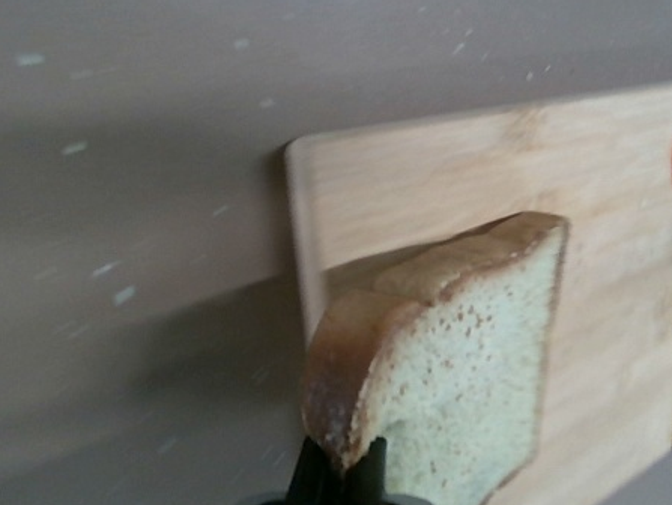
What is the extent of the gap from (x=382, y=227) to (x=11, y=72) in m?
0.116

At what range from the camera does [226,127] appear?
184 mm

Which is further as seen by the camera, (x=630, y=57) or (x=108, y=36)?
(x=630, y=57)

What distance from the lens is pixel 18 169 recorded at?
161 mm

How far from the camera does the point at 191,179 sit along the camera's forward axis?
0.183 metres

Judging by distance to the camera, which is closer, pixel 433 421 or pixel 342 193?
pixel 342 193

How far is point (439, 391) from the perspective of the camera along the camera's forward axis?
0.705ft

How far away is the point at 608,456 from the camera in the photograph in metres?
0.325

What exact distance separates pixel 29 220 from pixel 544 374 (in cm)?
22.1

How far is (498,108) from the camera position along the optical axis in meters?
0.231

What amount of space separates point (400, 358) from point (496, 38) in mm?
132

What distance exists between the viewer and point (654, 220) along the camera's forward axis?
286mm

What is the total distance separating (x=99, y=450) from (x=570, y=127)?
0.215m

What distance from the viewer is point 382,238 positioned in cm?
20.5

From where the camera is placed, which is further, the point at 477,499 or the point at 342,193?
the point at 477,499

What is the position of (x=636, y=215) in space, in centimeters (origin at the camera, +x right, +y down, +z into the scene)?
(15.0, -1.8, 27.8)

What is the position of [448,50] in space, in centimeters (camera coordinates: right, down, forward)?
(4.3, -7.6, 21.7)

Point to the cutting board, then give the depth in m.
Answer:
[608,199], 0.263 m
